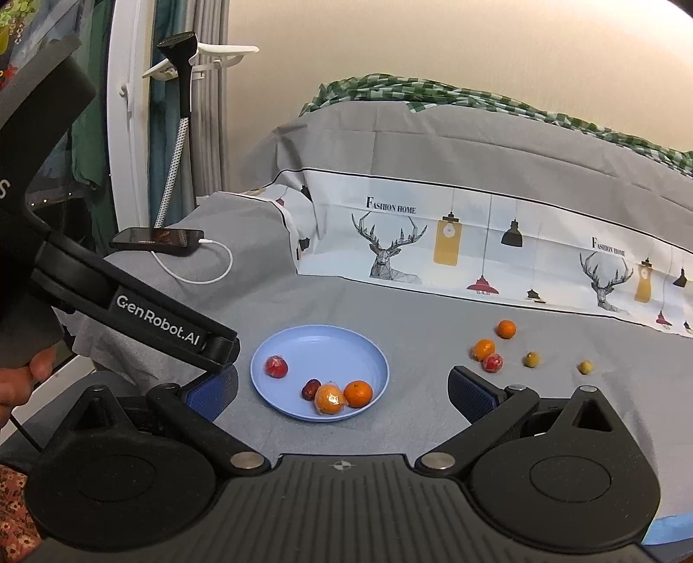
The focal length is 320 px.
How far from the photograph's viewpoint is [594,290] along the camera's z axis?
678 mm

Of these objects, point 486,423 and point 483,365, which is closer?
point 486,423

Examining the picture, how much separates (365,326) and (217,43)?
3.674 ft

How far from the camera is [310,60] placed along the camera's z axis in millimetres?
877

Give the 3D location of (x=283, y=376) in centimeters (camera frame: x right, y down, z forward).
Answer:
(-8.8, 12.5, 45.8)

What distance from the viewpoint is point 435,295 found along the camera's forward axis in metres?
0.702

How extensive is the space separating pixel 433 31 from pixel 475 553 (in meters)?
1.109

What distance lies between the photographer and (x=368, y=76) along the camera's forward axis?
2.714 feet

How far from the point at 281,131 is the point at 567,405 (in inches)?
37.38

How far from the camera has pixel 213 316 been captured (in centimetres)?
49.7

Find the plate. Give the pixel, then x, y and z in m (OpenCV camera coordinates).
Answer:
[321, 342], at (-0.037, 0.085, 0.529)

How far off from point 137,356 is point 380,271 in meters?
0.584

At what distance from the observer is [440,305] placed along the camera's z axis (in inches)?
26.11

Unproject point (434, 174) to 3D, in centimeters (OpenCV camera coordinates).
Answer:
(22.7, -29.1, 75.6)

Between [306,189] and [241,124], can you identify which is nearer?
[306,189]

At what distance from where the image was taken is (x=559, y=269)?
70.2cm

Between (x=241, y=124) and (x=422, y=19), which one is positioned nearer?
(x=422, y=19)

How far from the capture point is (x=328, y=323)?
0.595m
